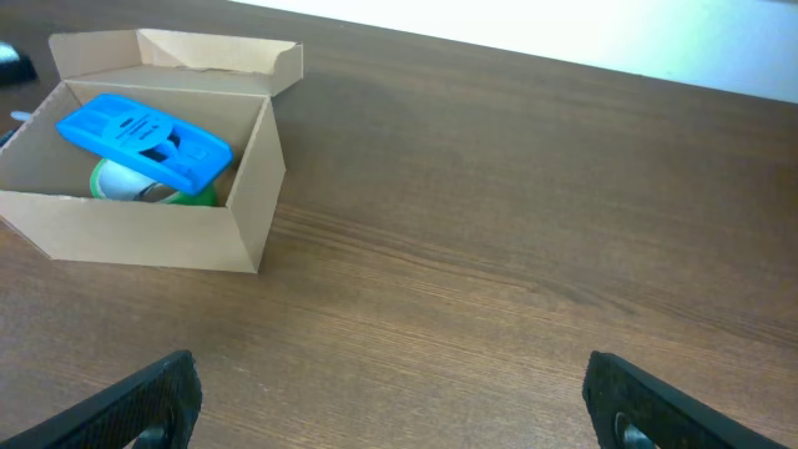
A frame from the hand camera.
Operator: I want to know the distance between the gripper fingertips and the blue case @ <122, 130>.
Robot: 34.8 cm.
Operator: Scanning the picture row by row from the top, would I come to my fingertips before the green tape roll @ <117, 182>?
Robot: No.
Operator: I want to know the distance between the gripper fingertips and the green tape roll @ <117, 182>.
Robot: 36.6 cm.
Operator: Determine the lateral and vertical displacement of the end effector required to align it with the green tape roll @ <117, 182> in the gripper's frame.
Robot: Left by 24.8 cm / down by 4.4 cm.
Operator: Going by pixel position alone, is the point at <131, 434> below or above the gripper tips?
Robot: Below.
